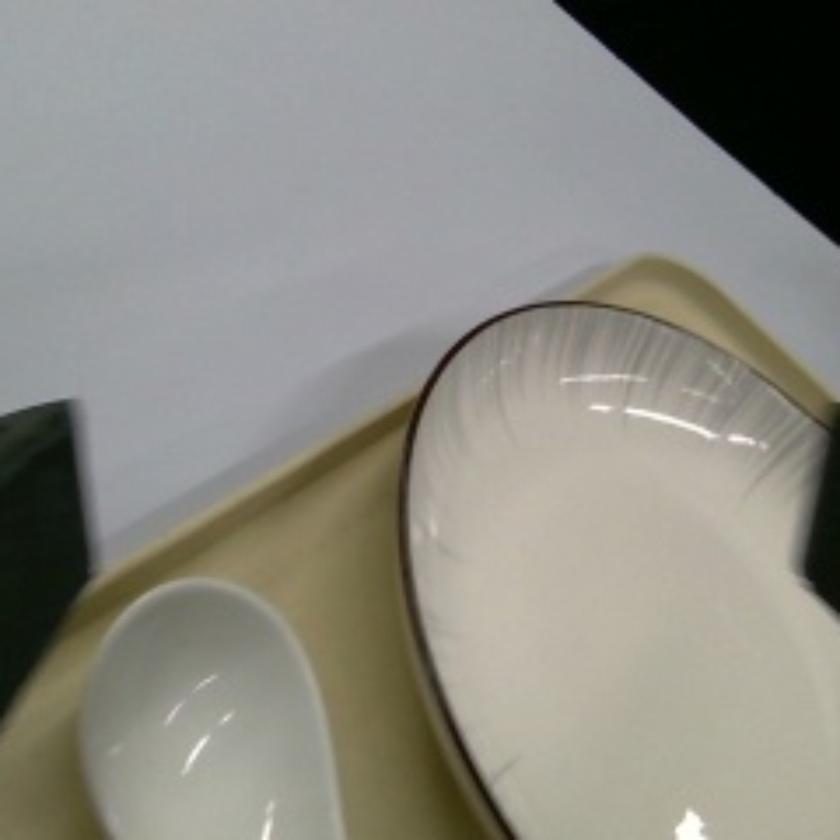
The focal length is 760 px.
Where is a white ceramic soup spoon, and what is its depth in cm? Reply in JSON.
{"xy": [211, 719], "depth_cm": 13.0}
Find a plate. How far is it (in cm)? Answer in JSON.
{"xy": [656, 579], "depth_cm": 21.6}
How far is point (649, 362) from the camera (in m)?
0.23
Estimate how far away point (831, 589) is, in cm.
9.3
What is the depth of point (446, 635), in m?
0.18
